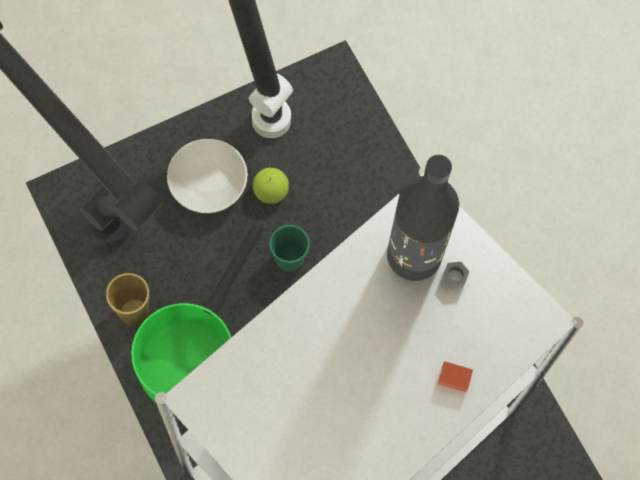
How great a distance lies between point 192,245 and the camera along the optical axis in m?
2.367

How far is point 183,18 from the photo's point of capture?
3.379 metres

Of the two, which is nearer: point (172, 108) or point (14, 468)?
point (14, 468)

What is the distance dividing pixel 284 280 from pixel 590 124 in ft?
4.149

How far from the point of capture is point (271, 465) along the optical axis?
168.4 centimetres

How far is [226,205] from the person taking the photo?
236.6 cm

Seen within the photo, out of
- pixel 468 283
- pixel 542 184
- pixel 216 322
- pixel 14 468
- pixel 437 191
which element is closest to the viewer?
pixel 437 191

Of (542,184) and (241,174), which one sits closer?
(241,174)

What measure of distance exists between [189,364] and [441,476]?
474mm

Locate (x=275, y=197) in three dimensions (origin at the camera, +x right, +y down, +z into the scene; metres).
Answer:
(-0.080, -0.076, 2.356)

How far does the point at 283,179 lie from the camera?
7.740 ft

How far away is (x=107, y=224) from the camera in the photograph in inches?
88.99

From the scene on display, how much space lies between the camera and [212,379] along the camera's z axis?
1.721 meters

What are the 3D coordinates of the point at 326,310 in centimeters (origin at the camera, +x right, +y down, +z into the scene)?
(0.9, 9.4, 175.8)

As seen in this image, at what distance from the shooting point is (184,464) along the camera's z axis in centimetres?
210.4

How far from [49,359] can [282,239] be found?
95.9cm

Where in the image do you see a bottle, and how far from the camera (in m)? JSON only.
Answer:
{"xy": [423, 222], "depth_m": 1.590}

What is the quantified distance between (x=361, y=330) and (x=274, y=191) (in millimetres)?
649

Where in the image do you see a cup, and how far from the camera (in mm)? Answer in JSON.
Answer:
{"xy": [129, 298], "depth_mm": 2315}
